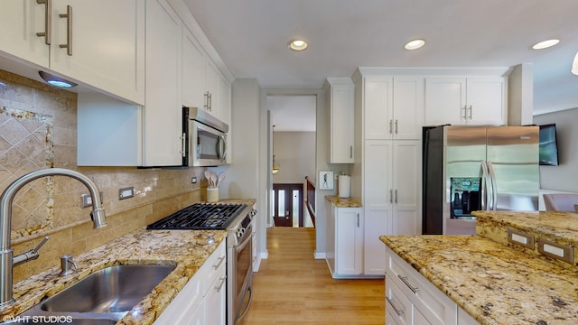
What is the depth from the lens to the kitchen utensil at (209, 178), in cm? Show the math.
Edges: (209, 171), (209, 188)
Real size across the view: about 20.1 cm
Apparent size = 188 - 171 = 17 px
Focal length: about 220 px
Distance = focal length * real size / apparent size = 220 * 20.1 / 17 = 260.1 cm
